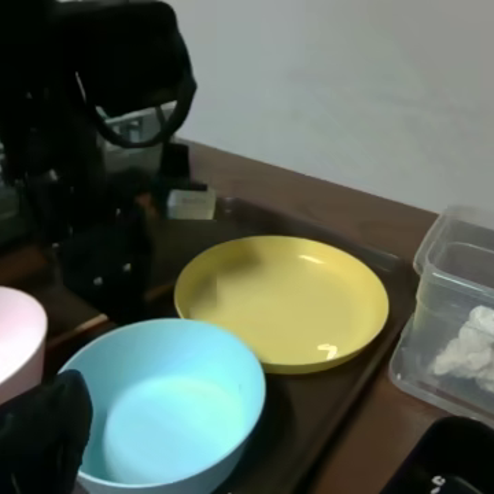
- How far sideways must you move the gripper to be aligned with the yellow plate at pixel (281, 288), in centimeters? Just the number. Positive means right.
= -1.9
- how much do we shift the wrist sideways to center the fingers on the dark brown tray at pixel (312, 398)
(in centimeters) Just the number. Use signs: + is right.
= +0.7
- Where does the blue bowl at pixel (172, 372) sit, left or right, with respect to the gripper?
= left
